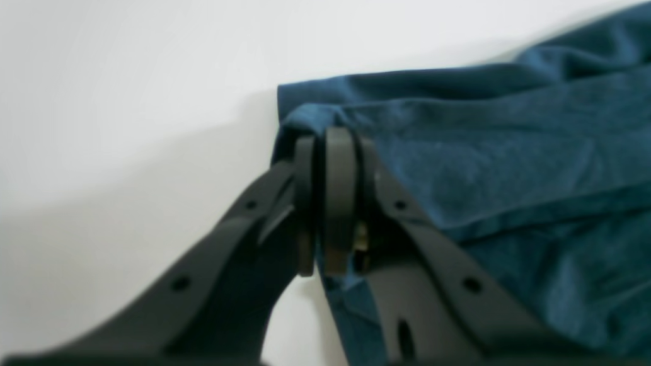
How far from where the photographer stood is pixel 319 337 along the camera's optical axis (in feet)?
0.608

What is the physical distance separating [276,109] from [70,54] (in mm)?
100

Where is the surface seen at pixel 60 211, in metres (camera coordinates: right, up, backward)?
(-0.141, -0.015, -0.185)

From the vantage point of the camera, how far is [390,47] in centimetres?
13.9

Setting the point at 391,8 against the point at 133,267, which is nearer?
the point at 391,8

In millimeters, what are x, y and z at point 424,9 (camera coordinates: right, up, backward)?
(39, 69, -133)

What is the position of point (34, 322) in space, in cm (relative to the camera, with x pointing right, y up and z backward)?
(-17.7, -8.5, -21.2)

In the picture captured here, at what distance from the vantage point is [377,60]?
140 mm

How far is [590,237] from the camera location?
14.1cm

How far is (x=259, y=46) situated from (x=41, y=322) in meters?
0.214

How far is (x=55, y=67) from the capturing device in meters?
0.161

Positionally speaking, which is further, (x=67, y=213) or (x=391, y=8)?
(x=67, y=213)

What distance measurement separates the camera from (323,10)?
0.138m

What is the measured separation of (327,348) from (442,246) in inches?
5.50

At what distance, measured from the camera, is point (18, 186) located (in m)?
0.184

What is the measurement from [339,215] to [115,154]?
13.6cm

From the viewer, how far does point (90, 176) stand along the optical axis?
0.176m

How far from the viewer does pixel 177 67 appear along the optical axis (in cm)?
15.3

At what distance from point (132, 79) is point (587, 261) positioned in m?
0.215
